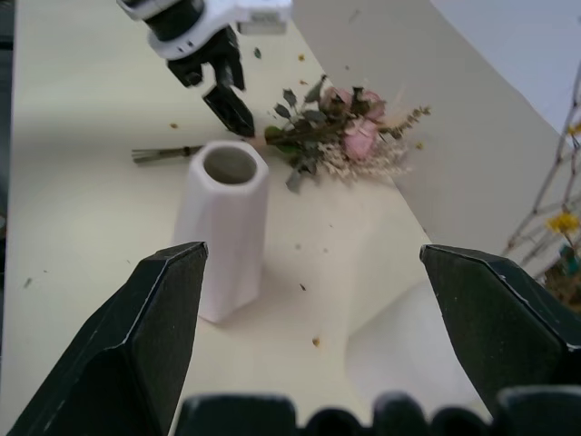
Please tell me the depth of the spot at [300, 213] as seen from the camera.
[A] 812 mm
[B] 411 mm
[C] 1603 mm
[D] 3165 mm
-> B
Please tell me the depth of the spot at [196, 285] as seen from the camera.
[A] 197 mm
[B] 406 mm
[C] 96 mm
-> C
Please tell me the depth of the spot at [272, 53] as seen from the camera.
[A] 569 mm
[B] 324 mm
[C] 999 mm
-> A
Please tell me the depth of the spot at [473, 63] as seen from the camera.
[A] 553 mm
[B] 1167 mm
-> A
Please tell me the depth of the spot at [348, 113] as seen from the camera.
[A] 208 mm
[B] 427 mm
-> B
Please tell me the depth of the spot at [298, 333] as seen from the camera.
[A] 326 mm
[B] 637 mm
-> A
